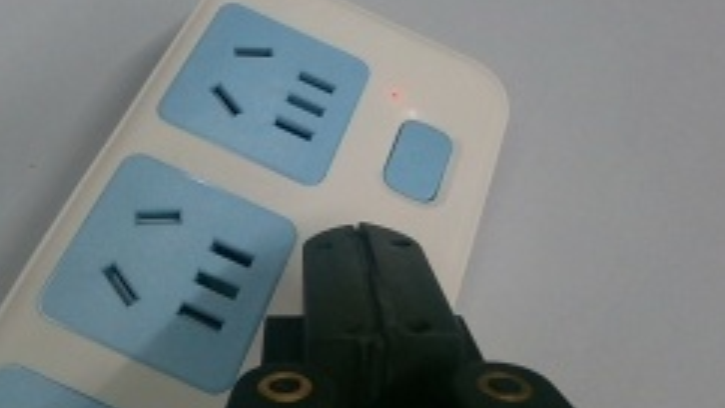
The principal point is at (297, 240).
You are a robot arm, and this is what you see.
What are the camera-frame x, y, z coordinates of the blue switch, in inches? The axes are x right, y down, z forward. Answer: 0.9, -0.6, 5.1
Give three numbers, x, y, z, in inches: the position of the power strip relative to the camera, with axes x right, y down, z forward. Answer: 0.1, -0.9, 5.0
